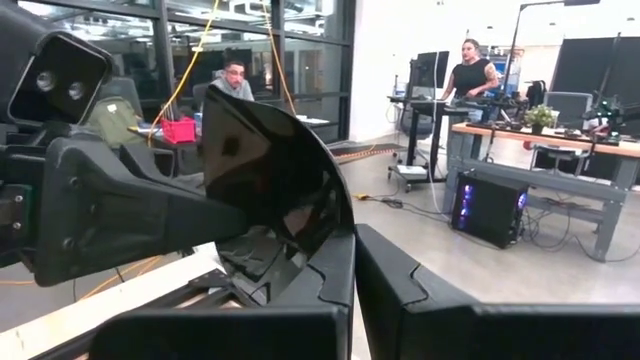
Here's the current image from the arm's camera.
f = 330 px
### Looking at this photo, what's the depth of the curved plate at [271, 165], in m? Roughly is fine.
0.14 m.

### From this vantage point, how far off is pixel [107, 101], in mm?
2780 mm.

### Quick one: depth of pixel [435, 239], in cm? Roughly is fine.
258 cm.

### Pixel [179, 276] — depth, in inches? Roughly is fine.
24 in.

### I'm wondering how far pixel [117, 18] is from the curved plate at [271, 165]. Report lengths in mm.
3685 mm.

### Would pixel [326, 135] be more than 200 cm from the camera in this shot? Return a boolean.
True

